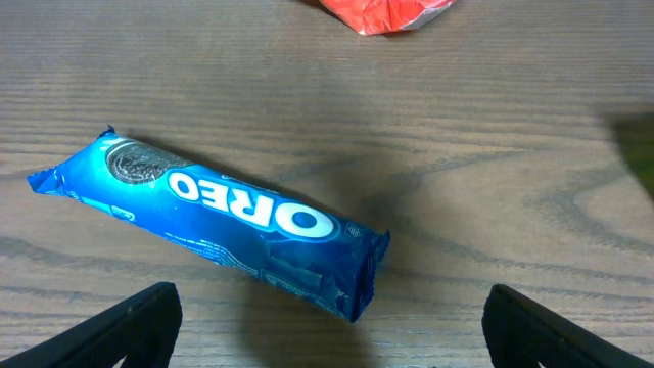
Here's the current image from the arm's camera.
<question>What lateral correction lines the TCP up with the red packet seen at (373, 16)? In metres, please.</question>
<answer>Best guess: 0.032 m to the right.</answer>
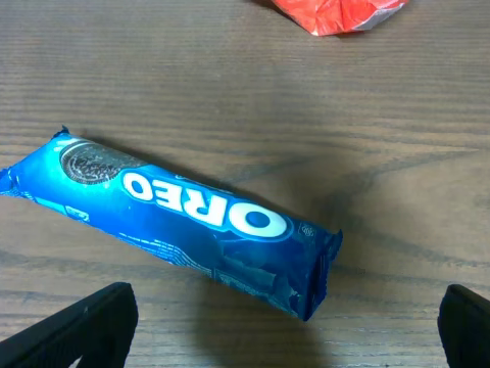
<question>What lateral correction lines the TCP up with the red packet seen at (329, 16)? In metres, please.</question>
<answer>Best guess: 0.032 m to the right.</answer>
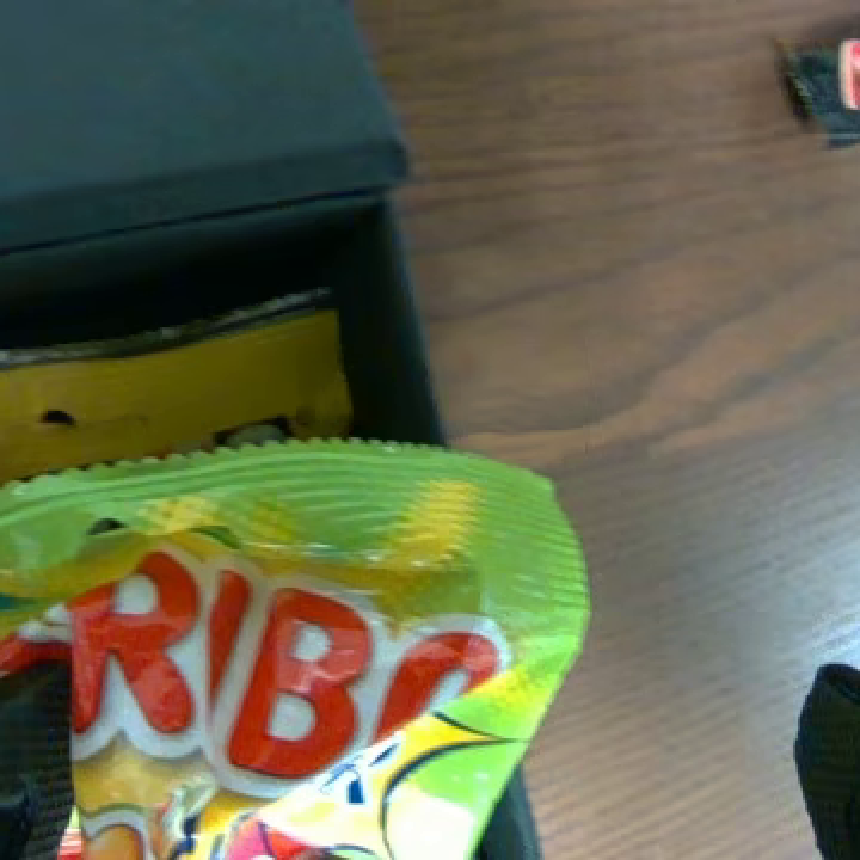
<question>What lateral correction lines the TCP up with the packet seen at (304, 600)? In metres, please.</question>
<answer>Best guess: 0.016 m to the left.</answer>
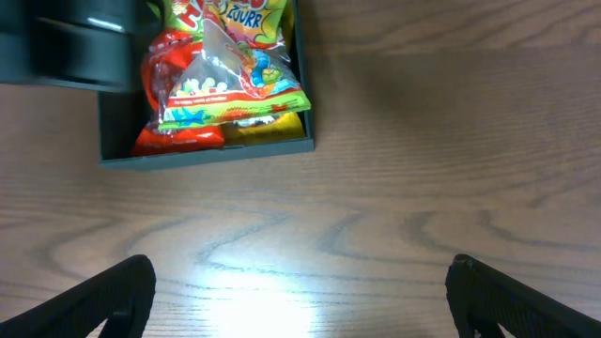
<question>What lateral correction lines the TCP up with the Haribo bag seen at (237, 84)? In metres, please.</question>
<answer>Best guess: 0.052 m to the left.</answer>
